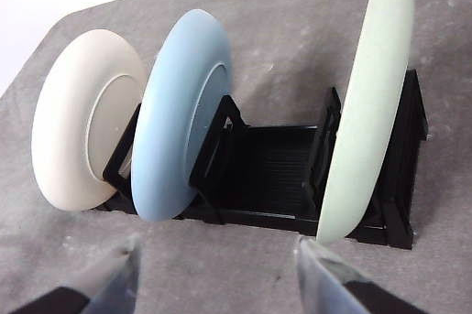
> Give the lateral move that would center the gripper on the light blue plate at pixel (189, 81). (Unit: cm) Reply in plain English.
The horizontal offset in the image from the tool tip to the light blue plate at pixel (189, 81) is 2 cm left.
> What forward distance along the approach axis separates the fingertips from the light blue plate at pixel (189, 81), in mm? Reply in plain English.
The approach depth from the fingertips to the light blue plate at pixel (189, 81) is about 199 mm.
